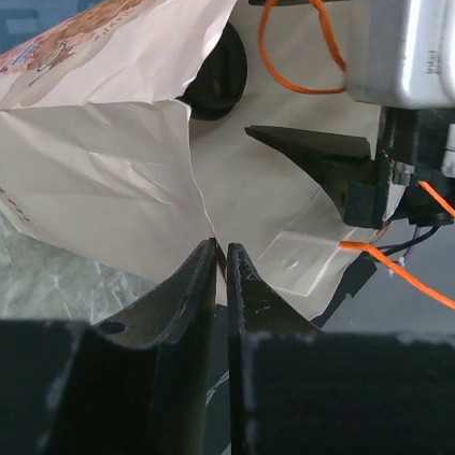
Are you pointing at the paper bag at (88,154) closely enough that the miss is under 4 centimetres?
No
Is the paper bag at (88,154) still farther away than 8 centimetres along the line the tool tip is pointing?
No
